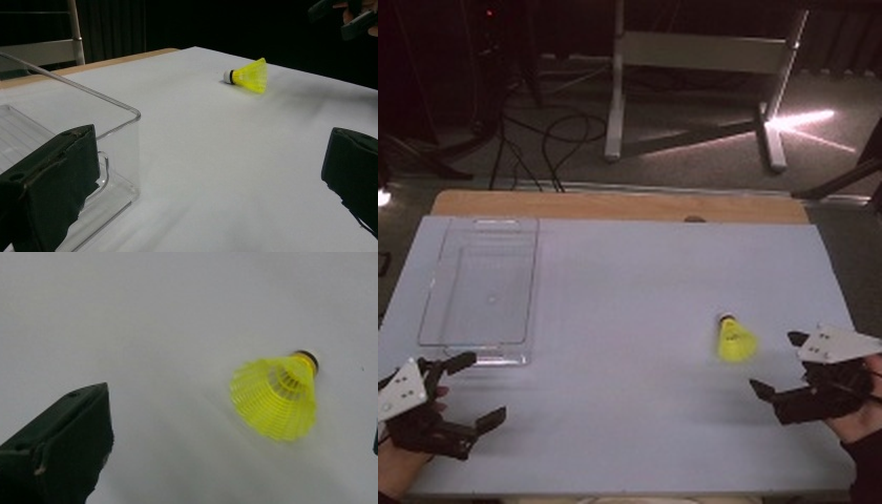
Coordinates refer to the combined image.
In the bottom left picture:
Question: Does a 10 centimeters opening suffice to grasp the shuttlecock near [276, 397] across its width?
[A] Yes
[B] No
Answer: A

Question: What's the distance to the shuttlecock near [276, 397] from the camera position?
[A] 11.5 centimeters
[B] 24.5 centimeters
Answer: B

